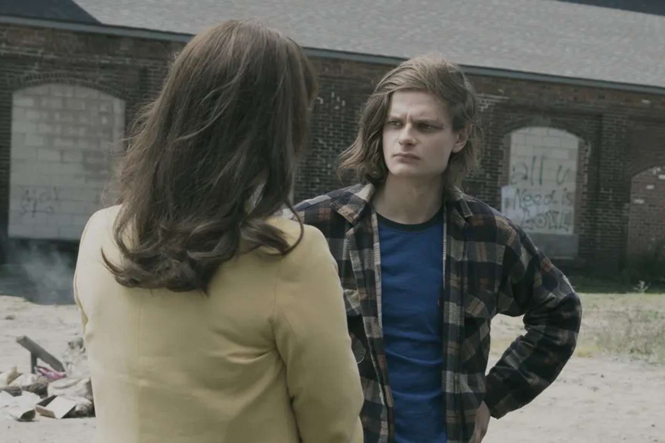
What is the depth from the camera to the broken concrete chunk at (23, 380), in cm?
927.3
